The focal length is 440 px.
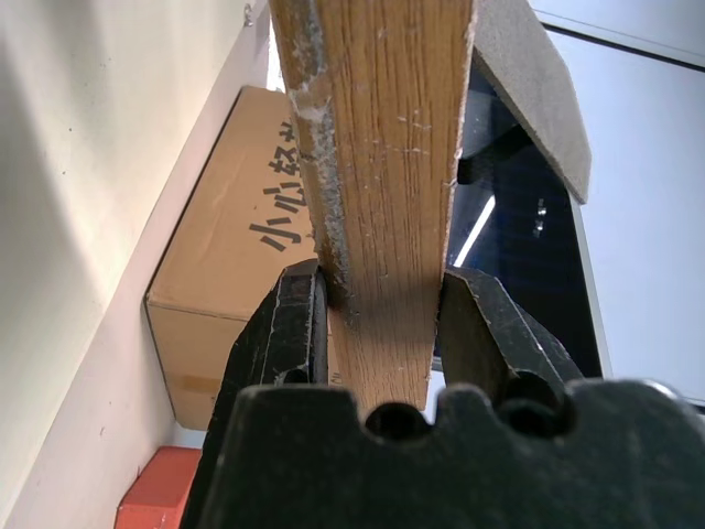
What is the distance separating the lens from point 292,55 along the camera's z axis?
6.4cm

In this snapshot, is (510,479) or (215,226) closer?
(510,479)

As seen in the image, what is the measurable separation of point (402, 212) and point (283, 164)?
0.331 m

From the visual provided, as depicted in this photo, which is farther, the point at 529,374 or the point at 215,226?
the point at 215,226

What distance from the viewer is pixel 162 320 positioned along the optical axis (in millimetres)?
274

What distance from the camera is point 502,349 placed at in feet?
0.222

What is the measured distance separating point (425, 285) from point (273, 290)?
33 millimetres

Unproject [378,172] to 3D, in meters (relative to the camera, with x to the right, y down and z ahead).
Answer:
(0.005, -0.016, 0.075)

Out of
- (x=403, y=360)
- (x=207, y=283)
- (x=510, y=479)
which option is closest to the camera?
(x=510, y=479)

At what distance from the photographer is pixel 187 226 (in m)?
0.314

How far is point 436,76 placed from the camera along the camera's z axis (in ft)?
0.214

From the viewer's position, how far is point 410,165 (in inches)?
2.93

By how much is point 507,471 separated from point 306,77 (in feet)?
0.194

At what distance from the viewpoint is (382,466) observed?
0.165ft

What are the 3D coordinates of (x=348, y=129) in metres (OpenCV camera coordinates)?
(0.000, -0.021, 0.069)

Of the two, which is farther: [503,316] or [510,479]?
[503,316]

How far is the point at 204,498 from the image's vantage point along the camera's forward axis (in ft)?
0.198

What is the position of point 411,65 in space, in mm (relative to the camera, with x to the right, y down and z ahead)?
(9, -29, 64)

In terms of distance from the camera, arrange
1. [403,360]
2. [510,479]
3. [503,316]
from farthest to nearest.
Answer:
1. [403,360]
2. [503,316]
3. [510,479]

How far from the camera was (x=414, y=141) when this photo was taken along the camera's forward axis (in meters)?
0.072

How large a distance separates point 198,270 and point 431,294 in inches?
8.95

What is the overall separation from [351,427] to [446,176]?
0.045 meters
